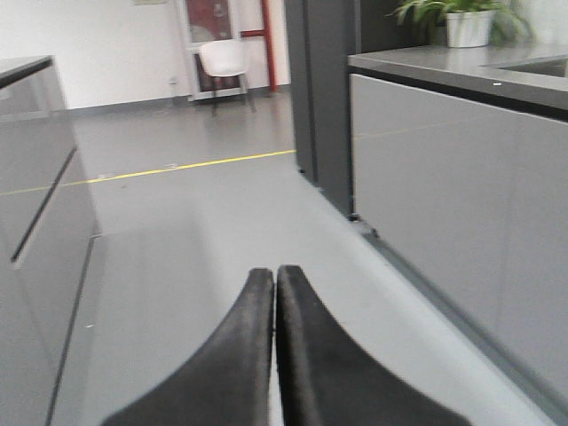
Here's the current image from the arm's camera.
Seen from the camera, the point at [403, 77] lies at a depth of 1.51m.
Seen from the camera, the point at [175, 364] lies at a depth of 1.37m.
Seen from the camera, the point at [216, 282] lies at a depth of 1.78m.
Seen from the camera, the point at [396, 392] lies at a depth of 0.07m.
Seen from the camera, the point at [141, 237] lies at a depth of 2.21m.
Seen from the camera, the point at [344, 108] lies at a depth of 2.00m.
The straight-line distance between the point at [175, 364] and the point at [216, 282] is 0.45m.
The point at [244, 333] appears at a camera distance of 0.08m.
